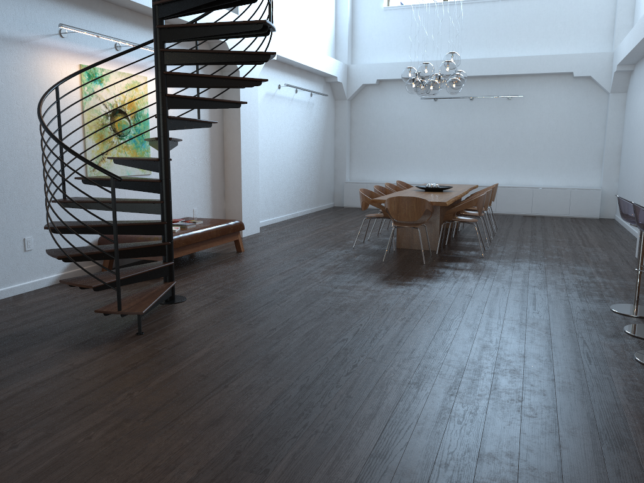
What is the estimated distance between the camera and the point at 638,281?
484 cm

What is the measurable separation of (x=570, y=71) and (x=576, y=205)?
2.76 meters

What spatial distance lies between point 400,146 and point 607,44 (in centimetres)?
472

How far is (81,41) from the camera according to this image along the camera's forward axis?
5.89 meters

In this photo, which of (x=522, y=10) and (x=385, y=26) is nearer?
(x=522, y=10)

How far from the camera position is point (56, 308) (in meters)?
4.89

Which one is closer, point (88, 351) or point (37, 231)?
point (88, 351)

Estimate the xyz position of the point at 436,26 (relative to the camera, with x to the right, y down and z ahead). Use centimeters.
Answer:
(258, -484, 1256)

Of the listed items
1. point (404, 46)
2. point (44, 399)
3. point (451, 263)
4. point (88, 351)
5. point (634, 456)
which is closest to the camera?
point (634, 456)

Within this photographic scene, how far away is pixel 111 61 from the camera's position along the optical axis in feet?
20.7

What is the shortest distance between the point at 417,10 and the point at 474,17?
1.28 m

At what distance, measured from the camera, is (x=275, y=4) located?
1006 cm

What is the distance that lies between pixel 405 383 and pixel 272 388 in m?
0.80

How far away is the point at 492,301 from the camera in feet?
17.1

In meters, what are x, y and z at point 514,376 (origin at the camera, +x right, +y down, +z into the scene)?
(1.20, 0.84, 3.48)

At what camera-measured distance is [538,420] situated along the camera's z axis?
292cm

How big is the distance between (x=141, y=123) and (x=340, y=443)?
535cm

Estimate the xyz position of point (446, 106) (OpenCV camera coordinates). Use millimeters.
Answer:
(2852, -3082, 12740)

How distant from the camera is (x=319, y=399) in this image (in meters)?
3.15

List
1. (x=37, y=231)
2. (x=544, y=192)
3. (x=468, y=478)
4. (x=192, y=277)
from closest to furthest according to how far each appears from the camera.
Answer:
(x=468, y=478)
(x=37, y=231)
(x=192, y=277)
(x=544, y=192)

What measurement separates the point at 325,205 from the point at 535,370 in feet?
32.1

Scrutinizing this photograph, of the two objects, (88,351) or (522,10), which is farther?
(522,10)

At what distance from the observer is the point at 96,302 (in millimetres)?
5073
